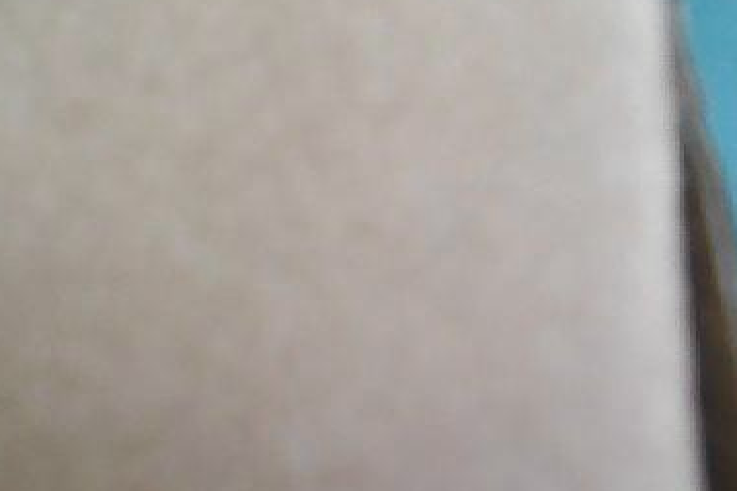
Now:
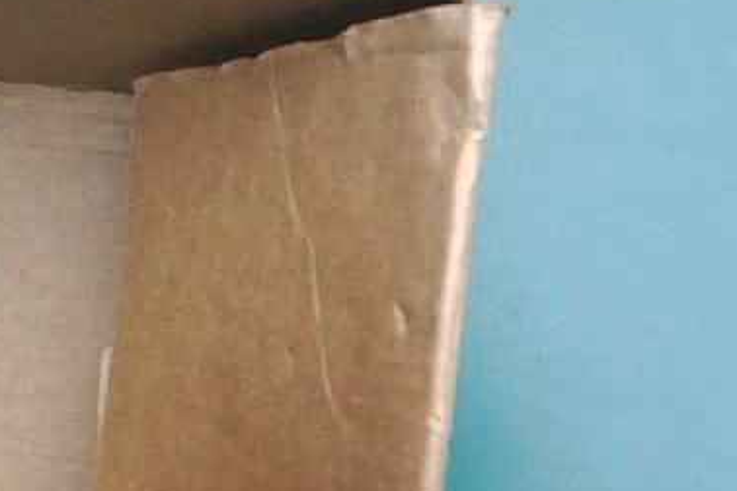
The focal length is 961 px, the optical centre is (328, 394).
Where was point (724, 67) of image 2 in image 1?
out of view
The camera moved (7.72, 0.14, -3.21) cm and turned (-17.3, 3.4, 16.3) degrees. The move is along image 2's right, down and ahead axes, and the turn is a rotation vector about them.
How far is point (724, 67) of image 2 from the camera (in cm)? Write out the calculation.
Match in image 1: out of view, so can't triangulate
Estimated depth ~ 23.8 cm
